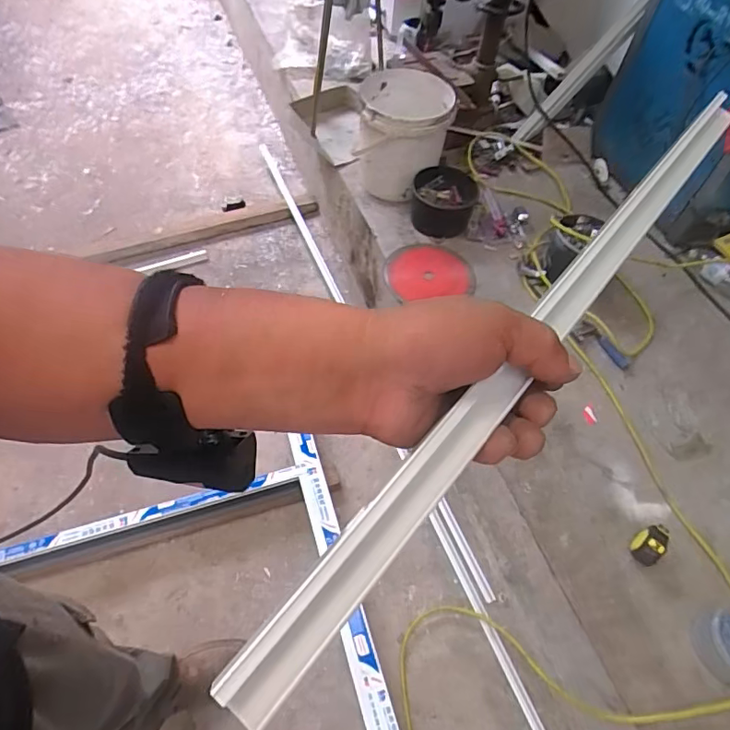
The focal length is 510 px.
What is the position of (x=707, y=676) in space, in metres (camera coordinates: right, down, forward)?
(0.533, 0.484, 0.801)

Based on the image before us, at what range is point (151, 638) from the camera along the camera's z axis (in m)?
1.061

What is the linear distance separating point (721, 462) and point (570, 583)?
411 millimetres

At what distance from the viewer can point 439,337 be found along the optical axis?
23.2 centimetres

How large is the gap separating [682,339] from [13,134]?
8.135ft

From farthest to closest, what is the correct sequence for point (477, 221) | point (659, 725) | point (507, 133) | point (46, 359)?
point (507, 133) → point (477, 221) → point (659, 725) → point (46, 359)

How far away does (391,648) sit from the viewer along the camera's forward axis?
1083 millimetres

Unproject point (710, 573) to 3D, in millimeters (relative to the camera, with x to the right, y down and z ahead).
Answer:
(592, 358, 882)

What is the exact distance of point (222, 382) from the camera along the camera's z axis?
243 millimetres

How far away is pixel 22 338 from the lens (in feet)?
0.758

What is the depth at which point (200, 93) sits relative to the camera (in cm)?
251.8

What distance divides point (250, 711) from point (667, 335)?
1.221m

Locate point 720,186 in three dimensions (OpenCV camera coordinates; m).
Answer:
(0.777, -0.390, 1.125)

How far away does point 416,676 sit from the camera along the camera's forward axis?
1.051m

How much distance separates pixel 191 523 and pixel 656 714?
0.957 metres

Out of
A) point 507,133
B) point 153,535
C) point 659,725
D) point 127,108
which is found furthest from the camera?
point 127,108

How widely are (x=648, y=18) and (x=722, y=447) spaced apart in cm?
95.7

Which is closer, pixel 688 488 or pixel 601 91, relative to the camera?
pixel 688 488

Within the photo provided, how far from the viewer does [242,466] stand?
285 millimetres

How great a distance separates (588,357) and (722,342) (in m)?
0.325

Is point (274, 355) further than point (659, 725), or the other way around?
point (659, 725)

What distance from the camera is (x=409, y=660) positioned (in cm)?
106.3

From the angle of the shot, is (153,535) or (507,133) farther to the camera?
(507,133)
